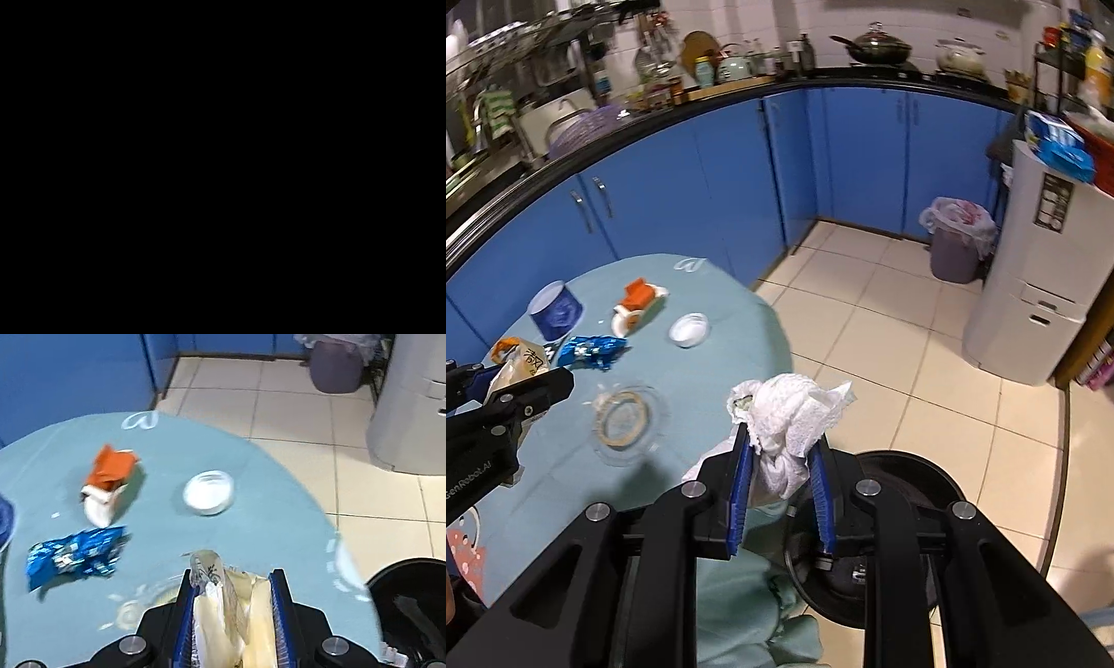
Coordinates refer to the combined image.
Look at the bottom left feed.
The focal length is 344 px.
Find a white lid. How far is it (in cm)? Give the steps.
Pixel: (209, 491)
Opposite edges: (183, 492), (234, 492)
Apparent size = 234 - 183 = 51 px
Real size ≈ 4.4 cm
Depth = focal length × real size / apparent size = 344 × 4.4 / 51 = 29.7 cm
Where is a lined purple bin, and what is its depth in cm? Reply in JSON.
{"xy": [338, 350], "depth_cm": 116.9}
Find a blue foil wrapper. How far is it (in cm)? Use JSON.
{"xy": [73, 558], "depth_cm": 24.6}
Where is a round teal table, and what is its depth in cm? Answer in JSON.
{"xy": [280, 500], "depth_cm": 29.1}
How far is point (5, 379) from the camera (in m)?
0.53
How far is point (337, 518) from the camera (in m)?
0.98
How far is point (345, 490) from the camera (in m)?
1.04
